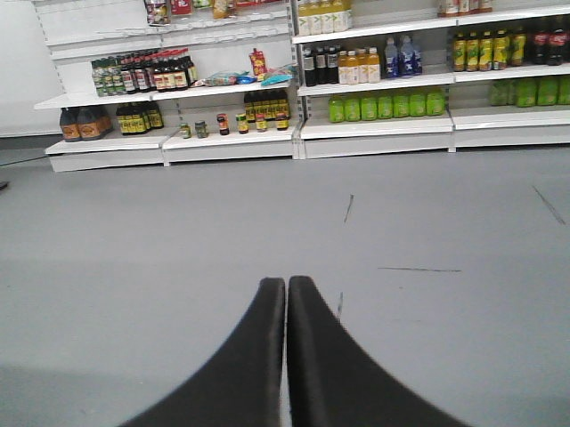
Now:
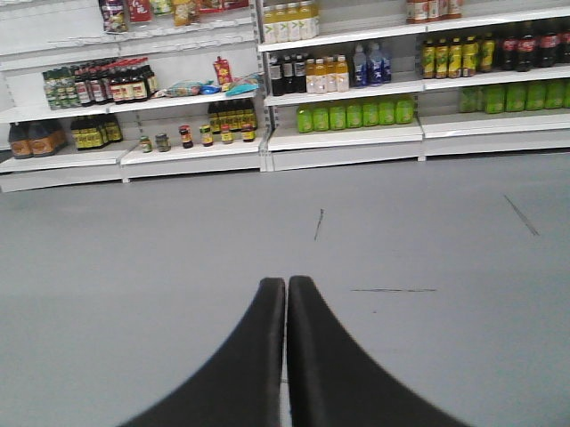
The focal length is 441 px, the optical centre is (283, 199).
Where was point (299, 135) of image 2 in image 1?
[331, 125]
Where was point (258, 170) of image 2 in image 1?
[291, 157]
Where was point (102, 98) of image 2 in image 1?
[146, 86]
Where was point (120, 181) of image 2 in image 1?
[162, 164]
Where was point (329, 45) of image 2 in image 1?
[361, 38]
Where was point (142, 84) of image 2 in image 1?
[182, 73]
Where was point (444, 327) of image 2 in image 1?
[465, 303]
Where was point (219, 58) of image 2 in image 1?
[255, 49]
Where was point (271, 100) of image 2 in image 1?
[304, 91]
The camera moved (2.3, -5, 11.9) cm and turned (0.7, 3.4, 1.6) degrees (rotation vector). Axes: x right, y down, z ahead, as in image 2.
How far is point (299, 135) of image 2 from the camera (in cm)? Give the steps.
In image 1: (331, 125)
Lens distortion: small
Without the rotation = (331, 125) rotated by (-0.7, -3.4, -1.6) degrees = (303, 130)
Shift in y = 130 − 135 = -5 px, too small to triangulate
Depth by eye ≈ 271.1 cm
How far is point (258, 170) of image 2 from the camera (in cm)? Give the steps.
In image 1: (291, 157)
Lens distortion: small
Without the rotation = (291, 157) rotated by (-0.7, -3.4, -1.6) degrees = (264, 163)
Shift in y = 163 − 170 = -7 px, too small to triangulate
Depth by eye ≈ 269.7 cm
